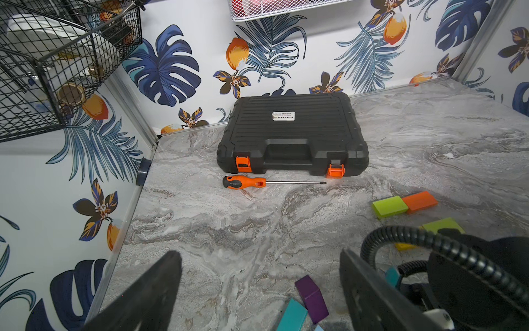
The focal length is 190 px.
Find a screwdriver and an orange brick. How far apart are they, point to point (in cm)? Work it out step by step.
Screwdriver: pixel (232, 182), depth: about 46.4 cm
Orange brick: pixel (419, 201), depth: about 38.4 cm
Offset in the image plane: about 40.2 cm
Depth offset = 46.4 - 38.4 = 8.0 cm
Distance = sqrt(offset in the image plane^2 + depth offset^2) = sqrt(40.2^2 + 8.0^2) = 41.0 cm
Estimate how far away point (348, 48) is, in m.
0.629
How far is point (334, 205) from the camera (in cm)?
41.9
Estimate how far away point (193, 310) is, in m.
0.324
